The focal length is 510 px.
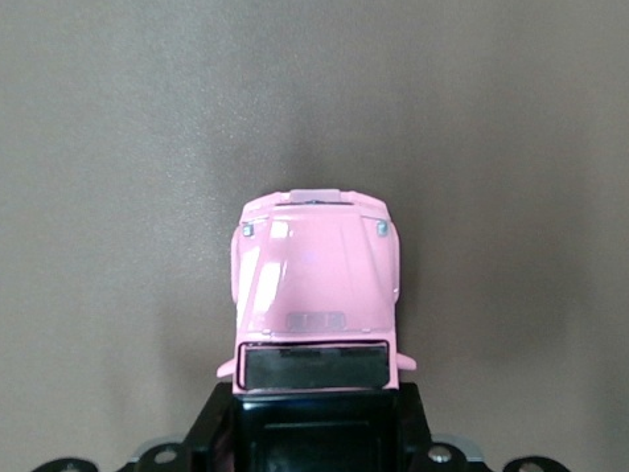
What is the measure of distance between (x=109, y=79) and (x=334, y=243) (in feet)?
0.31

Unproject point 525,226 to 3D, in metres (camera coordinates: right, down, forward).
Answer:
(0.075, -0.003, 0.177)

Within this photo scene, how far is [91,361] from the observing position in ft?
0.60

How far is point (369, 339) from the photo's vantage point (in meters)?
0.14

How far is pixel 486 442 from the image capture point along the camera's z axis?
0.18 meters

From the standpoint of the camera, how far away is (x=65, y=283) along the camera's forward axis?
17.9 cm

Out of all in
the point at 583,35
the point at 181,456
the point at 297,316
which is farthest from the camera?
the point at 583,35

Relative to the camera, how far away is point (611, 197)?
175 mm

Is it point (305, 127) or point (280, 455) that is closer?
point (280, 455)

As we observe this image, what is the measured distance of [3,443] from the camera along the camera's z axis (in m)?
0.18

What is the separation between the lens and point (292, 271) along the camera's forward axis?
147 mm

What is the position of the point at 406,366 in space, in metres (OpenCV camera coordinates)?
(0.031, 0.044, 0.174)

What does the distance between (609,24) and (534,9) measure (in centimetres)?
2.8

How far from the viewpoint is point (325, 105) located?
172 mm

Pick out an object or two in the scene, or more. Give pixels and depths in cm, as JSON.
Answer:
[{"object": "pink hood", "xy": [315, 269], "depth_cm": 14.7}]

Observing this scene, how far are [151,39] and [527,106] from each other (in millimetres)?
130

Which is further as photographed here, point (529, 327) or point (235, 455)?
point (529, 327)

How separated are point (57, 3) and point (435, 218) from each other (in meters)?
0.14
